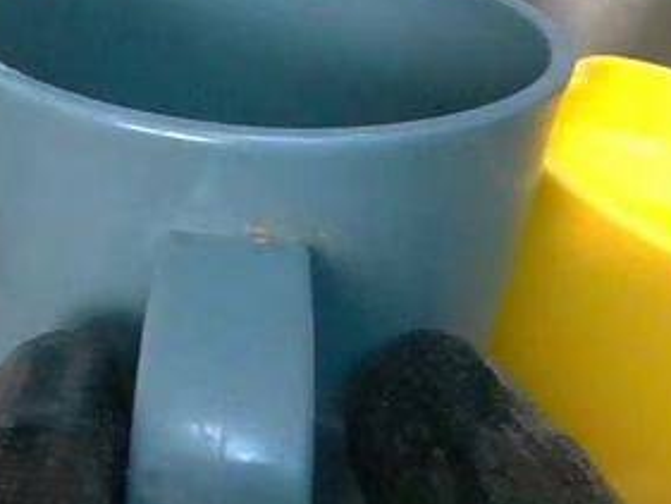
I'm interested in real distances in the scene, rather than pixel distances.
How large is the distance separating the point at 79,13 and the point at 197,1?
0.023m

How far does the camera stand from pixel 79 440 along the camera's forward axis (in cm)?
7.8

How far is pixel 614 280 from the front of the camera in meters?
0.141

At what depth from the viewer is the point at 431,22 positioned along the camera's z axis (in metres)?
0.164

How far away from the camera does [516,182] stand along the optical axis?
12.1 centimetres

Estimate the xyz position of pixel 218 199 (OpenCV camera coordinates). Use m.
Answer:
(-0.012, -0.005, 0.097)

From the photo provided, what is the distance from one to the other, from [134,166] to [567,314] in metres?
0.077

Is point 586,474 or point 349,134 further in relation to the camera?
point 349,134

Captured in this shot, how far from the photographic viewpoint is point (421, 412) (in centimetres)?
8.9

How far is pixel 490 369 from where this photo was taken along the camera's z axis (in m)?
0.096

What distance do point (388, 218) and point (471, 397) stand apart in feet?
0.079

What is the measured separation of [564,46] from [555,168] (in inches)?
0.85

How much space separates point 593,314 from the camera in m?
0.145

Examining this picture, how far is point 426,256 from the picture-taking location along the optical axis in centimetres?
11.1

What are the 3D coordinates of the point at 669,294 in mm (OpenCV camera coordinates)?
(44, 6, 136)

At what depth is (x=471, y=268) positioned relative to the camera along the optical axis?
0.120 m

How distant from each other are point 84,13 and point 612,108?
0.432 feet

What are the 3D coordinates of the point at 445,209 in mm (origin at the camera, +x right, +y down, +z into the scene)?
(12, -5, 109)

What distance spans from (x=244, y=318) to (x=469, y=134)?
1.34 inches
